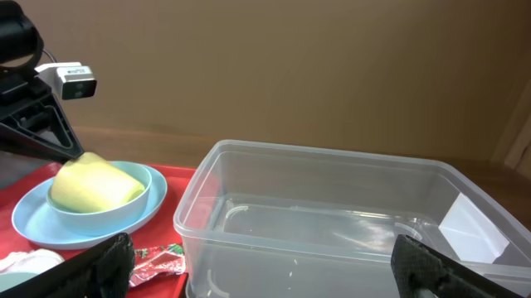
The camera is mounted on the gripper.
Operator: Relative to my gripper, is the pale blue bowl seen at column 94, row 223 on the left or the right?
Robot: left
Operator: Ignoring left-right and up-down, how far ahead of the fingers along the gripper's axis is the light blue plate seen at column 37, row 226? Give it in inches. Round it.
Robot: 7
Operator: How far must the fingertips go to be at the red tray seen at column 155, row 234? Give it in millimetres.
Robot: 287
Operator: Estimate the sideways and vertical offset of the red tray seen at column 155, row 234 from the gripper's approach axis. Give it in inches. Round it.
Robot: left: 5; down: 7
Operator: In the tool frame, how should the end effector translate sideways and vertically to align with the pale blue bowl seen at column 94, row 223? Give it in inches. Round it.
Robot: left: 8; down: 6
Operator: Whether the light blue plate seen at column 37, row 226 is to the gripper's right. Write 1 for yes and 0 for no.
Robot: 0
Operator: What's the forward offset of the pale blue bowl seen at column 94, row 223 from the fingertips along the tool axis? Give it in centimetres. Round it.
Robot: 17
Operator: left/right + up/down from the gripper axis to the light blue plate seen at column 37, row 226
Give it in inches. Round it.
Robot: left: 11; down: 6
